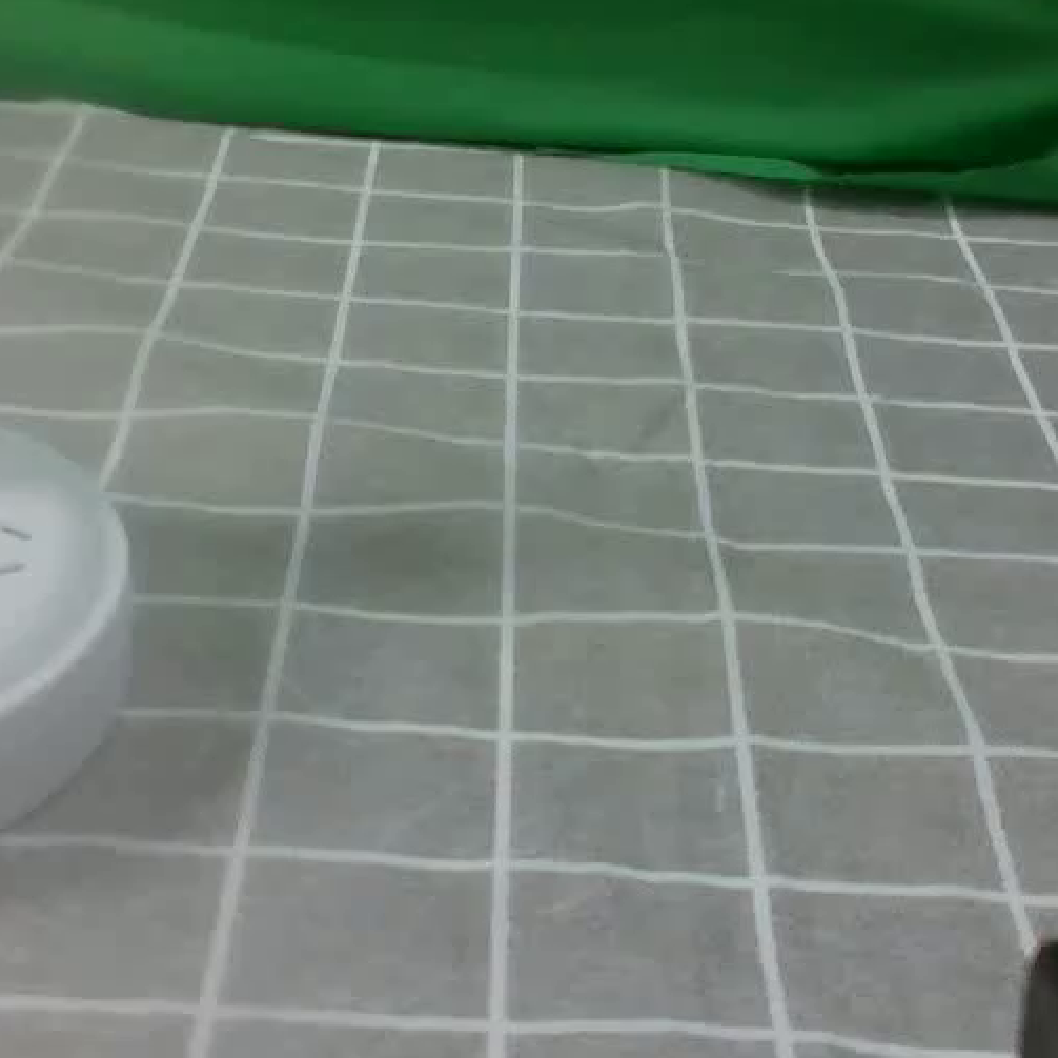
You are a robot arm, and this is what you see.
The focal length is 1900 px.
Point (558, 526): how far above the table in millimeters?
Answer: Measured up from the table, point (558, 526) is at 0mm.
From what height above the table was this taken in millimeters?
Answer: The camera is 242mm above the table.
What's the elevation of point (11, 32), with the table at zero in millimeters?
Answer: Relative to the table, the height of point (11, 32) is 20mm.
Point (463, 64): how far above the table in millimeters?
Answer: Measured up from the table, point (463, 64) is at 21mm.
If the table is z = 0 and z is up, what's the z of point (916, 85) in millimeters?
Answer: Point (916, 85) is 30mm above the table.
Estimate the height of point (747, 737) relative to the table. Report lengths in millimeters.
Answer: Relative to the table, the height of point (747, 737) is 0mm.
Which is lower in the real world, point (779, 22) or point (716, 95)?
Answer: The one that's lower is point (716, 95).
